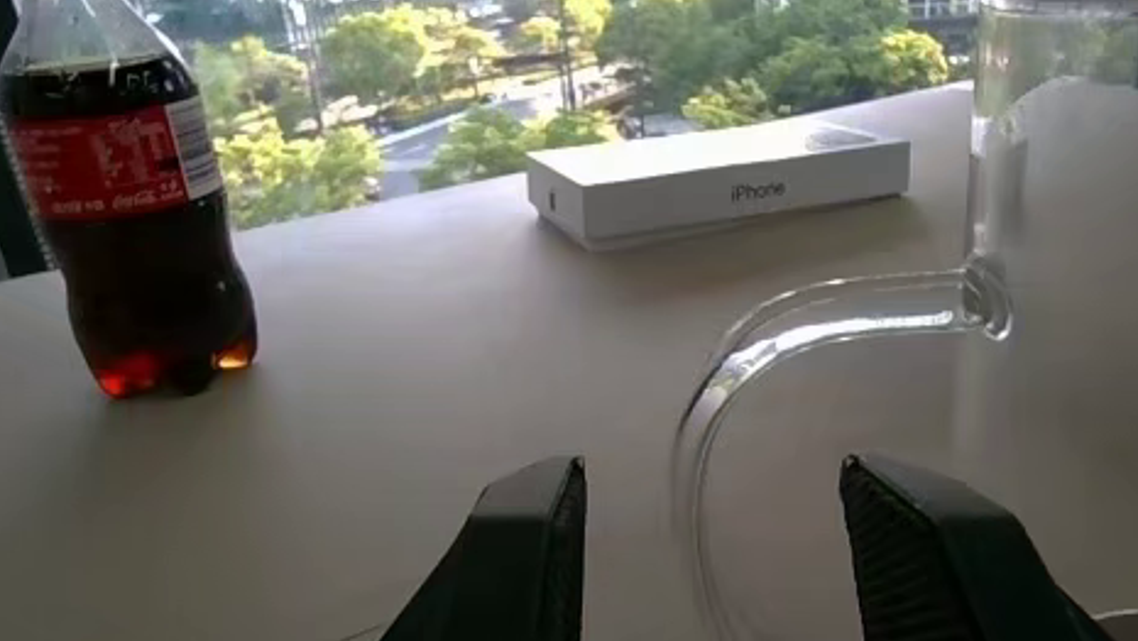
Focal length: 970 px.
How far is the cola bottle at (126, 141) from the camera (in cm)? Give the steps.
Real span ≈ 5.8 cm
Edge pixels: (22, 174), (204, 118)
Span in pixels = √((204 - 22)² + (174 - 118)²) = 190 px
Distance from the camera = focal length × real span / span in pixels = 970 × 5.8 / 190 = 29.6 cm
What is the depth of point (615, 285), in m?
0.395
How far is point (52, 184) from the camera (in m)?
0.298
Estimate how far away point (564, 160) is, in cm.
48.7
